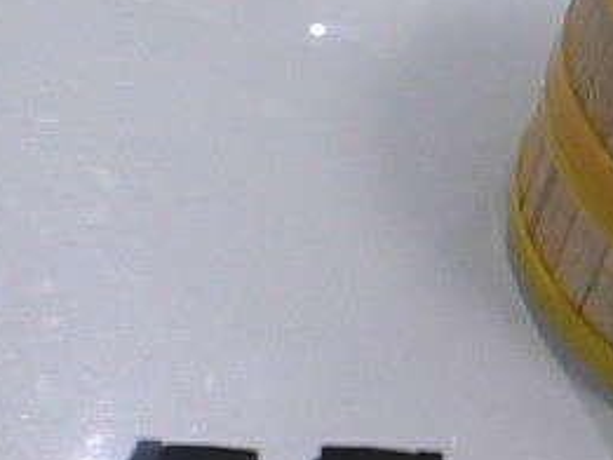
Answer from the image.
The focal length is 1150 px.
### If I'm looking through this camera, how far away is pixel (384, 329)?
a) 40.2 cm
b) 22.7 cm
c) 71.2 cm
a

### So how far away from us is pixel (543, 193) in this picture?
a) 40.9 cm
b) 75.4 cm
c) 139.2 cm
a

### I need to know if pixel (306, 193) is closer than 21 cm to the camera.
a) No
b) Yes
a

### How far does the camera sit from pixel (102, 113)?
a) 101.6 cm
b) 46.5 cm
b

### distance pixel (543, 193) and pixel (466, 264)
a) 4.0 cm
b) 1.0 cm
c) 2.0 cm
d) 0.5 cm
a

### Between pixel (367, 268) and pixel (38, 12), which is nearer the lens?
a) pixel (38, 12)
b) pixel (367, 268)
b

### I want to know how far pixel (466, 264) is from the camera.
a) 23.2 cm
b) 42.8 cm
b

